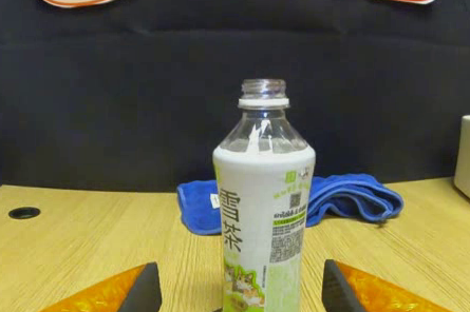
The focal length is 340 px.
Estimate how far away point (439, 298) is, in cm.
22.1
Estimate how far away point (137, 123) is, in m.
0.532
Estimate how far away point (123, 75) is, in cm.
51.0
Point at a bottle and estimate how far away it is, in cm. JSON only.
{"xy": [264, 154], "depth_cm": 15.5}
